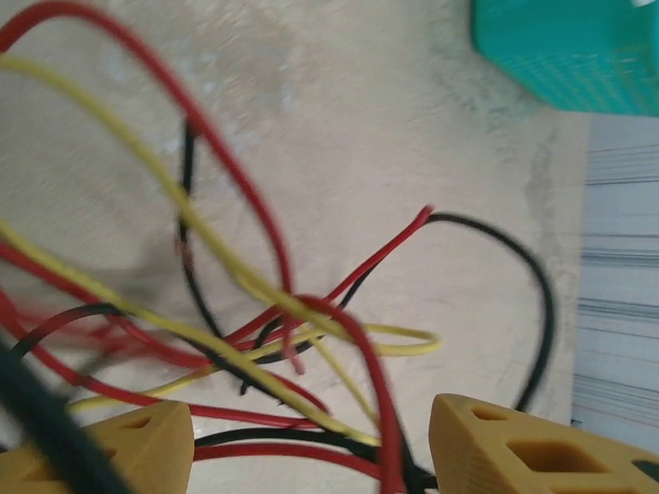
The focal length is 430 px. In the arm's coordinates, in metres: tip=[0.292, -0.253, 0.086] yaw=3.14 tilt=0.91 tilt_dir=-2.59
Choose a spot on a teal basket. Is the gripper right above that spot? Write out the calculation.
Teal basket: at (582, 54)
Going straight down, the gripper lands at: (153, 359)
Error right in the image ≈ 0.228 m
Error up in the image ≈ 0.152 m
Image right, in the arm's axes = (cos(yaw), sin(yaw)) = (cos(3.14), sin(3.14)) = (-1.000, 0.002)
Image up, in the arm's axes = (-sin(yaw), cos(yaw)) = (-0.002, -1.000)
Move = error right · image right + error up · image up = 0.228 · (-1.000, 0.002) + 0.152 · (-0.002, -1.000) = (-0.228, -0.152) m
Target = tip + move = (0.292, -0.253) + (-0.228, -0.152) = (0.064, -0.405) m
Length of the move = √((-0.228)² + (-0.152)²) = 0.274 m
Lined up (within 0.02 m)? 0.274 ≥ 0.02, so no
